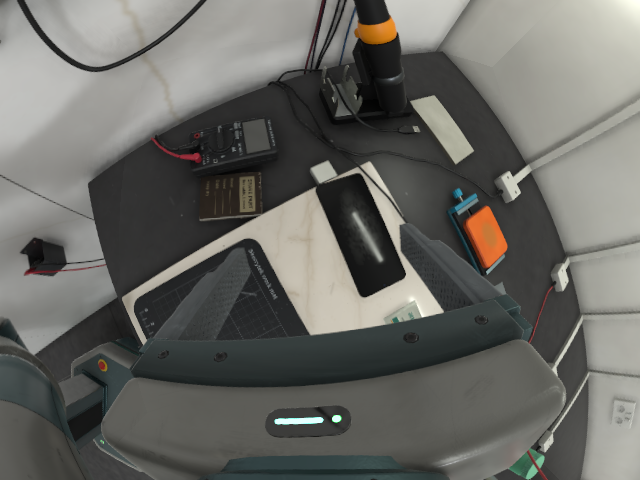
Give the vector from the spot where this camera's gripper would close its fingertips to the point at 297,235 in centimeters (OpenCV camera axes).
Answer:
(-3.0, -1.4, 11.3)

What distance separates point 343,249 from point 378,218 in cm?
6.6

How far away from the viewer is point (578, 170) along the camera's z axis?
31.6cm

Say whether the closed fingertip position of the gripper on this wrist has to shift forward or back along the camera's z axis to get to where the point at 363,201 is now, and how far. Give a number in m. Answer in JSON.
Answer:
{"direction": "forward", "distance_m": 0.132}

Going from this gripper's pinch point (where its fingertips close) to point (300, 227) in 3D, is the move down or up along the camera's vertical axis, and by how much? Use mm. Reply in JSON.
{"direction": "up", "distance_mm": 24}

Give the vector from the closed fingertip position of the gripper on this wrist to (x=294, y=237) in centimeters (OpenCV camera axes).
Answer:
(-3.4, -1.1, 11.2)

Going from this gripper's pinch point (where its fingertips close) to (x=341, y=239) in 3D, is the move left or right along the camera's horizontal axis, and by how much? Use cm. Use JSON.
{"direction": "right", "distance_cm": 2.5}

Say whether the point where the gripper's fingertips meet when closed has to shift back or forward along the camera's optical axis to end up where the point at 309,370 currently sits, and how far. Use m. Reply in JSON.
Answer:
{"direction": "back", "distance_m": 0.146}

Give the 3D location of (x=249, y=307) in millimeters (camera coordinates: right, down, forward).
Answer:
(-85, 82, 294)

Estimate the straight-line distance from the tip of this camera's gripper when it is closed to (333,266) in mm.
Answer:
116

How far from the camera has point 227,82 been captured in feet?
1.083

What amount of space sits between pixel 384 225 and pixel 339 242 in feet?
0.223

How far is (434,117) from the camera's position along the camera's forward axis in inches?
15.66

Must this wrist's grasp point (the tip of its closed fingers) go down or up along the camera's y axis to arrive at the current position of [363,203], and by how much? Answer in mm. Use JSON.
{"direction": "up", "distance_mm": 57}

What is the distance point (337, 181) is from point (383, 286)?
153 mm

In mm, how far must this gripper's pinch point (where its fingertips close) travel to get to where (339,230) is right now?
123

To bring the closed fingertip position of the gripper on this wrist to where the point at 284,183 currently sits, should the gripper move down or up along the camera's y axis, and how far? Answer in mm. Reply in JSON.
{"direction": "up", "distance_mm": 85}

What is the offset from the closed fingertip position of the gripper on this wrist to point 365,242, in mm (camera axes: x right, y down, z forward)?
(57, -5, 122)

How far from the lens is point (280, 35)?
0.289 meters

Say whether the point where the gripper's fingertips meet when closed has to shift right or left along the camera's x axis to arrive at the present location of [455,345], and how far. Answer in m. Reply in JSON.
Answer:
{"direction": "right", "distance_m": 0.035}
